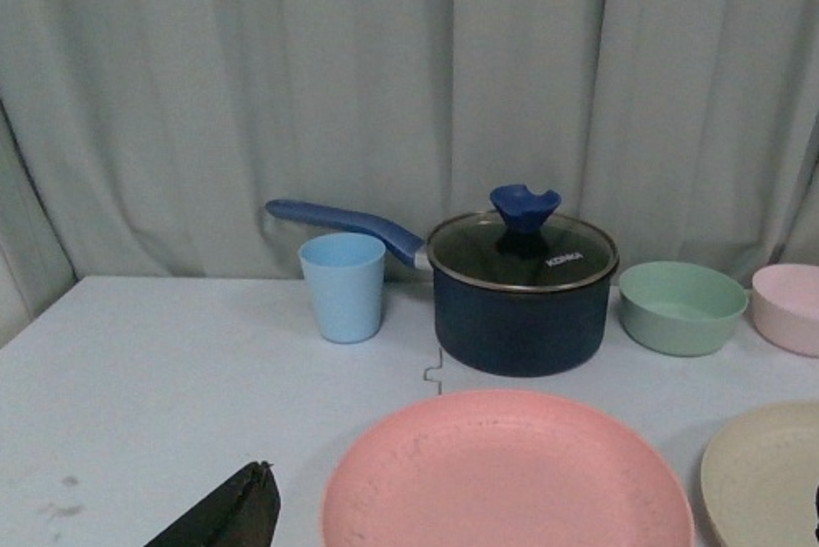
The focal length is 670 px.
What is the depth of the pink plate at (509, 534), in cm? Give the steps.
True size ≈ 21.9 cm
Opposite edges: (323, 533), (693, 533)
Size in the image = 693 - 323 = 370 px
Depth = focal length * true size / size in the image = 670 * 21.9 / 370 = 39.7 cm
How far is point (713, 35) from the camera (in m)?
0.547
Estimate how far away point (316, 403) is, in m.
0.541
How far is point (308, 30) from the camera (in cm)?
54.8
